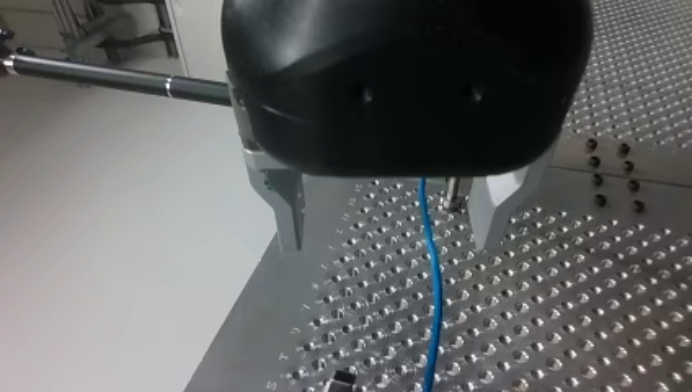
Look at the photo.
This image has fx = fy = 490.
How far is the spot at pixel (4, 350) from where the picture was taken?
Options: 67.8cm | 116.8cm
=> 116.8cm
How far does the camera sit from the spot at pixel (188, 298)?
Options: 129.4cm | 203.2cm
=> 129.4cm
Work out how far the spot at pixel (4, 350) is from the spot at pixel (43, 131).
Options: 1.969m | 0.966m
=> 0.966m
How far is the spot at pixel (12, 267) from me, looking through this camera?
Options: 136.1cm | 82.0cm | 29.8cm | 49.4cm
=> 136.1cm
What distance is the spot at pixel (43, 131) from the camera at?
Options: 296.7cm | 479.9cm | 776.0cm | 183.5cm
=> 183.5cm
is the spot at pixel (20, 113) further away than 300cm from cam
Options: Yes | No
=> No
